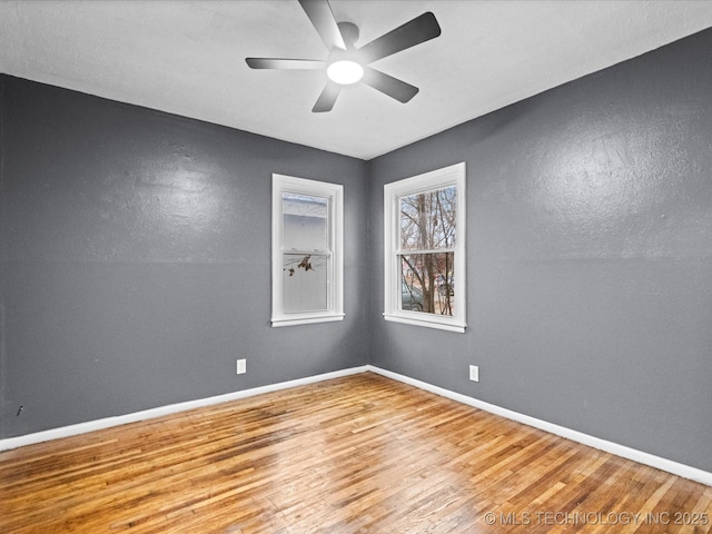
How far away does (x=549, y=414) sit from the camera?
2.88 meters

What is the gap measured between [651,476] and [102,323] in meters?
3.85

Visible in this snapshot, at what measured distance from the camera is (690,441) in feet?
7.36

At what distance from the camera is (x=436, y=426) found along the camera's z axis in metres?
2.97

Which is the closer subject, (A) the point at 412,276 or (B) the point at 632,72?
(B) the point at 632,72

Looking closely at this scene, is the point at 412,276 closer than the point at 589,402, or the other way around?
the point at 589,402

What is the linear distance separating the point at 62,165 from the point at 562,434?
164 inches

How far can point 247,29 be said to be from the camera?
2.17 meters

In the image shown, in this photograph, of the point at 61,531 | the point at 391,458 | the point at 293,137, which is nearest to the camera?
the point at 61,531

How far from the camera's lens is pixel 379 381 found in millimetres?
4184

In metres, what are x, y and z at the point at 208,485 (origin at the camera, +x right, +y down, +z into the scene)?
(-0.83, 1.24, 2.17)

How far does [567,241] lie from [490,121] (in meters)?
1.25

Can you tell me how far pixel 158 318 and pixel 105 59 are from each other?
6.30 ft

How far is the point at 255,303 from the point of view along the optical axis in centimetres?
374

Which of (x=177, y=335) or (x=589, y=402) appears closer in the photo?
(x=589, y=402)

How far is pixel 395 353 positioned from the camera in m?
4.26

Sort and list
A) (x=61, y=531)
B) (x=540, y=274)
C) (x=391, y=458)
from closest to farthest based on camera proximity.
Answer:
(x=61, y=531) < (x=391, y=458) < (x=540, y=274)

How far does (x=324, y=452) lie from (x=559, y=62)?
3.01 m

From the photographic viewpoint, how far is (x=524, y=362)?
305cm

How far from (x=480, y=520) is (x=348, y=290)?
9.32 ft

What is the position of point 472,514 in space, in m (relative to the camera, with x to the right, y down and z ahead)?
(0.58, 1.23, 1.91)

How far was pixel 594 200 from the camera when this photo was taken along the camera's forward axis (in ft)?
8.66

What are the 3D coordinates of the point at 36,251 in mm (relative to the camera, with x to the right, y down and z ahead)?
(-2289, -107, 2746)
